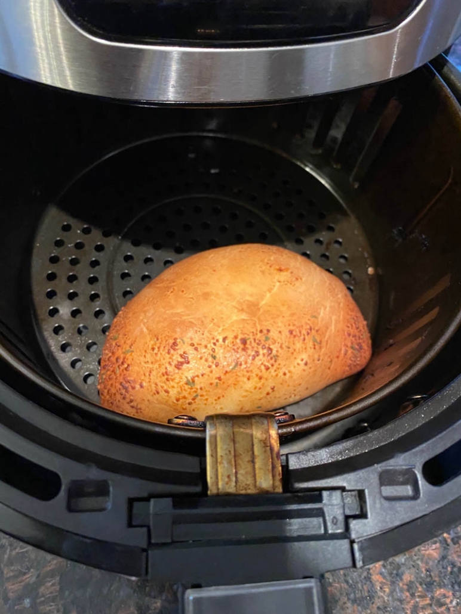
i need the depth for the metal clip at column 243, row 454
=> 26.9 centimeters
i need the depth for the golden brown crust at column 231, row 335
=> 34.5 centimeters
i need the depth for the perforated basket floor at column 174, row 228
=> 43.6 centimeters
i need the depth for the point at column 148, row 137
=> 45.1 centimeters
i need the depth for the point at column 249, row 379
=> 34.6 centimeters
